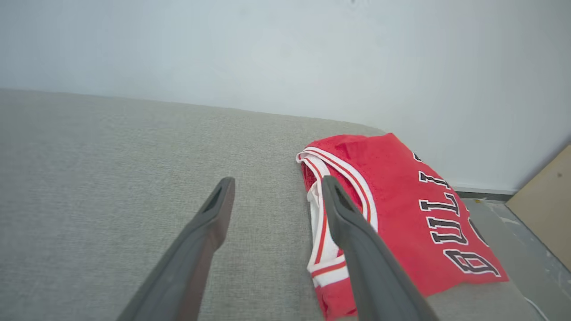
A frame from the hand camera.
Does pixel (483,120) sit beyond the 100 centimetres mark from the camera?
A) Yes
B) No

B

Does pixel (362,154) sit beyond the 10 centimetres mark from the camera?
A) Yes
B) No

A

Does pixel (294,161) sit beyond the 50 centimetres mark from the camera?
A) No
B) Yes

A

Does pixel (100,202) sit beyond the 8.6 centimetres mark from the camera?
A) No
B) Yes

B

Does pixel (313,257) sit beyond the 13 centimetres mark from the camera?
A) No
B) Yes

B

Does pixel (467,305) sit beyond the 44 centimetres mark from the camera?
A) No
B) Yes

A

